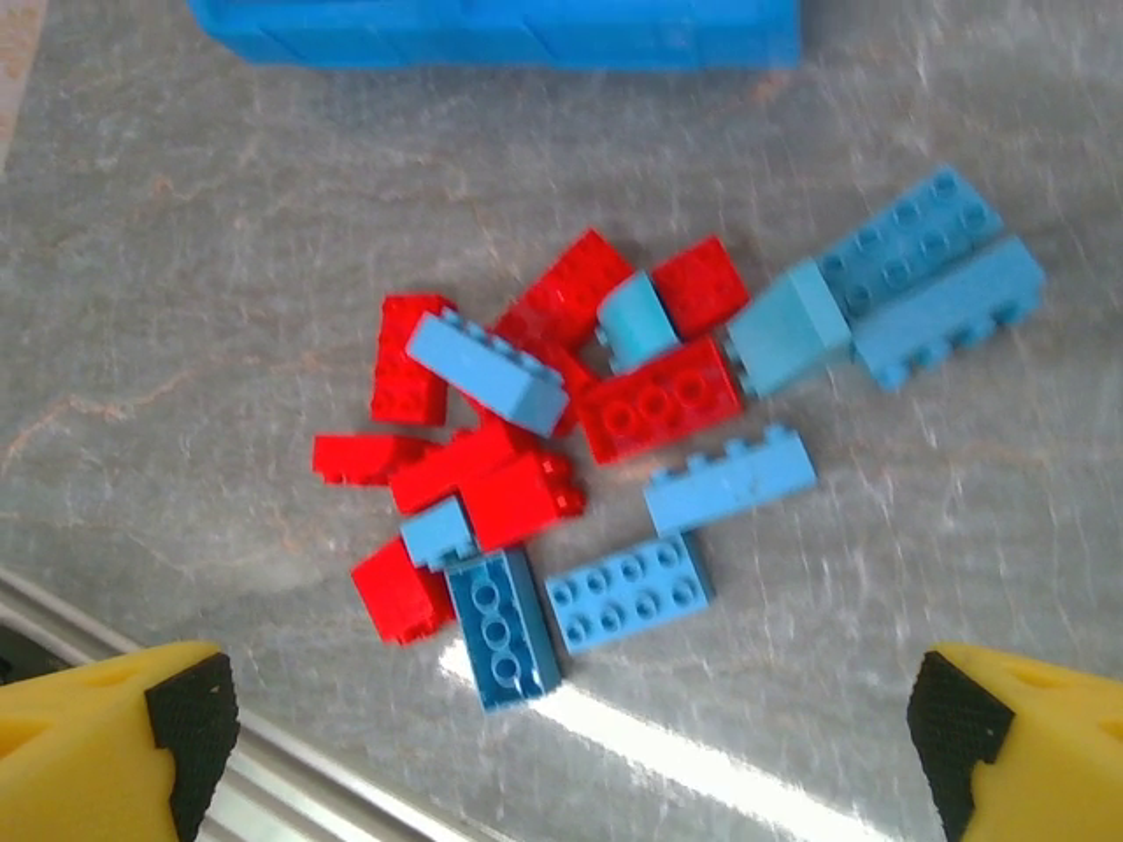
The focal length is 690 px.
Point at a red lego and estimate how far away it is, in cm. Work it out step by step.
Location: (685, 393)
Opposite edges: (586, 436), (727, 372)
Apparent size = √((727 − 586)² + (436 − 372)²) = 155 px
Real size ≈ 6.4 cm
Distance from the camera = focal length × real size ÷ apparent size = 690 × 6.4 ÷ 155 = 28.5 cm
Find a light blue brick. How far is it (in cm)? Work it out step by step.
Location: (653, 583)
Opposite edges: (557, 618), (700, 565)
Apparent size = √((700 − 557)² + (618 − 565)²) = 153 px
Real size ≈ 6.5 cm
Distance from the camera = focal length × real size ÷ apparent size = 690 × 6.5 ÷ 153 = 29.3 cm
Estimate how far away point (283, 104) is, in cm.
40.9
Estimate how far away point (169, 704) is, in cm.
7.9
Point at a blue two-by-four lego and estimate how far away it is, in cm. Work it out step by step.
Location: (513, 658)
Opposite edges: (482, 557), (524, 701)
Apparent size = √((524 − 482)² + (701 − 557)²) = 150 px
Real size ≈ 6.3 cm
Distance from the camera = focal length × real size ÷ apparent size = 690 × 6.3 ÷ 150 = 29.0 cm
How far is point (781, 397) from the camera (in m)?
0.286
